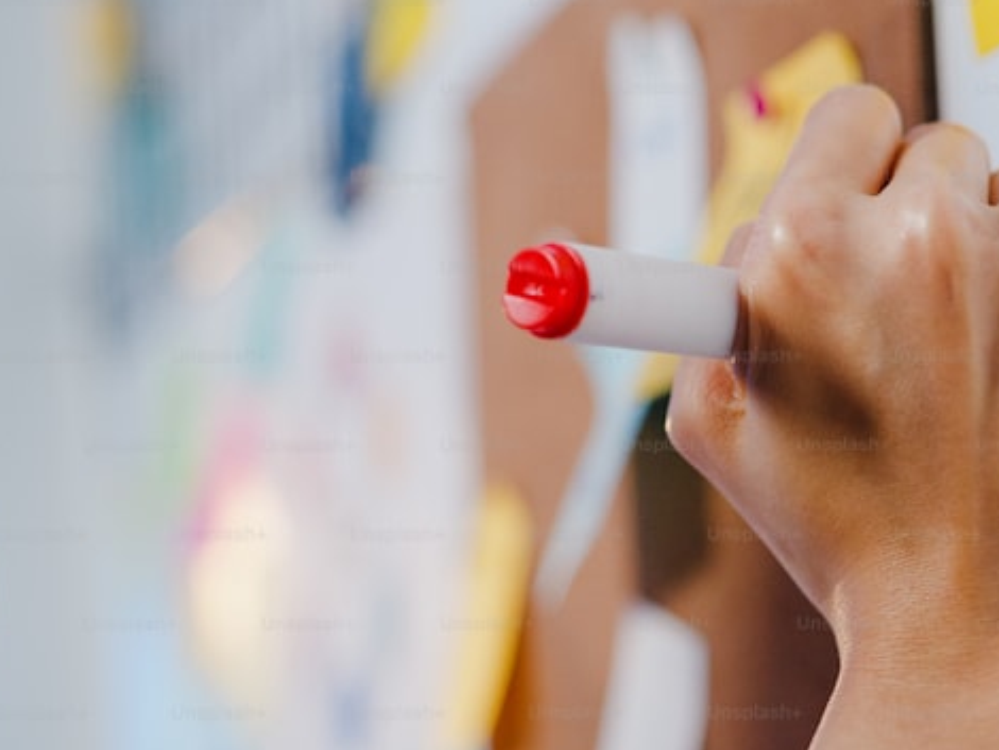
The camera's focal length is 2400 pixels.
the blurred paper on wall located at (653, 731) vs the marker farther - the blurred paper on wall
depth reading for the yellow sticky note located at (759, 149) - 69 centimetres
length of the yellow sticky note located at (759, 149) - 12 centimetres
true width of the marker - 2 centimetres
